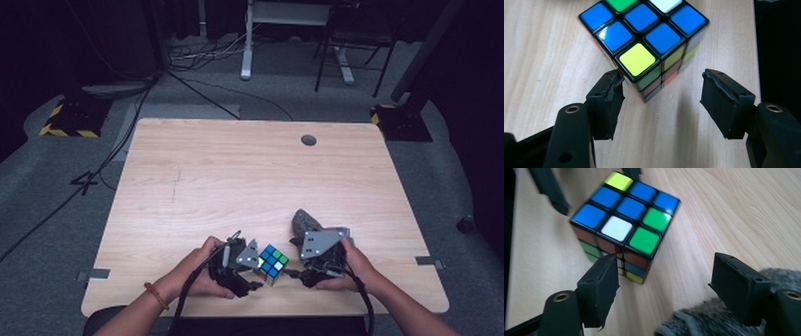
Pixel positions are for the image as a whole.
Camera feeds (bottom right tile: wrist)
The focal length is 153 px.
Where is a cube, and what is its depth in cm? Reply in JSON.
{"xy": [623, 220], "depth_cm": 9.6}
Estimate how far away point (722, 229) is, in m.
0.18
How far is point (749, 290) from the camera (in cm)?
6.5
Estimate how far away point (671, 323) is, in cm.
12.4
